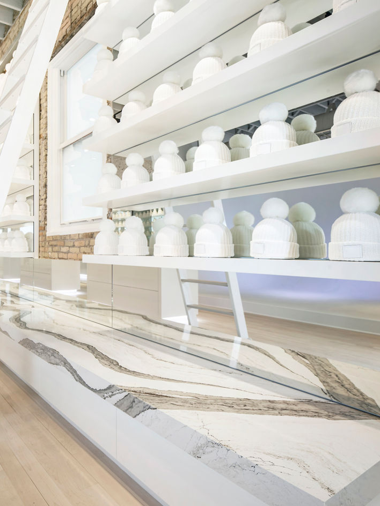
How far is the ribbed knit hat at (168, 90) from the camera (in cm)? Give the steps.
Opposite edges: (176, 71), (152, 105)
Actual size ≈ 19.5 cm
Size in pixels = √((176 - 152)² + (105 - 71)²) = 42 px
Focal length ≈ 390 px
Depth = focal length · actual size / size in pixels = 390 · 19.5 / 42 = 181.1 cm
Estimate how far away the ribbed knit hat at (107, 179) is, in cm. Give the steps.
Opposite edges: (108, 162), (108, 192)
Actual size ≈ 16.6 cm
Size in pixels = 192 - 162 = 30 px
Depth = focal length · actual size / size in pixels = 390 · 16.6 / 30 = 215.8 cm
